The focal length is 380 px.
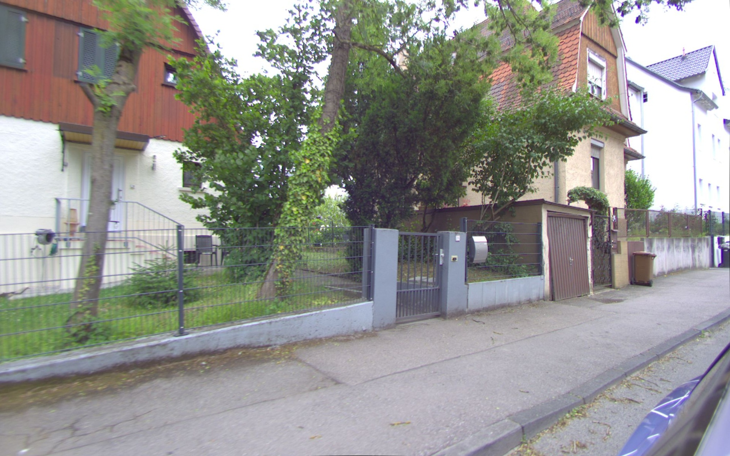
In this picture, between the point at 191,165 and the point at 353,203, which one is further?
the point at 191,165

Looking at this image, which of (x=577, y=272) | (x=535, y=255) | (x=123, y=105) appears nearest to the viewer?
(x=123, y=105)

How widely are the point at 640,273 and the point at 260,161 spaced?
10770 mm

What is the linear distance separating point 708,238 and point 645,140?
764 cm

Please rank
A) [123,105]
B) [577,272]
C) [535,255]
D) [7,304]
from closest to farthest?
1. [123,105]
2. [7,304]
3. [535,255]
4. [577,272]

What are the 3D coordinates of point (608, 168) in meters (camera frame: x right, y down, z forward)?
(8.69, -1.86, 13.19)

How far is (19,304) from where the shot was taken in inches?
229

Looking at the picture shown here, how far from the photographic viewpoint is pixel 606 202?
10785 millimetres

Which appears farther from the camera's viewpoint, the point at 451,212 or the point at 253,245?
the point at 451,212

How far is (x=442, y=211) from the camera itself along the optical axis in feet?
34.0

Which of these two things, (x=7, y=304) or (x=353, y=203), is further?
(x=353, y=203)

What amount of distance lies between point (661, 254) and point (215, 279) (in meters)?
13.4

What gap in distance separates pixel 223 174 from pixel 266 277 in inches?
112

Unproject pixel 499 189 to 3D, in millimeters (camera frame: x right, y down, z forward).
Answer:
(3128, -745, 8472)

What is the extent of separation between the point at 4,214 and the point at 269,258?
8500 mm

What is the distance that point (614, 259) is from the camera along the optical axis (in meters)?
10.2

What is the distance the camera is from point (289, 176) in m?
5.12

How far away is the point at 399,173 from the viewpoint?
27.9ft

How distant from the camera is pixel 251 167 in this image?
722 cm

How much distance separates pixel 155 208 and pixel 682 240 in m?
17.2

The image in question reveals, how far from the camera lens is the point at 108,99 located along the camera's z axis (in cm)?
377

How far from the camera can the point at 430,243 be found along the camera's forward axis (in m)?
6.07

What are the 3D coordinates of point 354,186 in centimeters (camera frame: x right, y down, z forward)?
(-15, -86, 899)
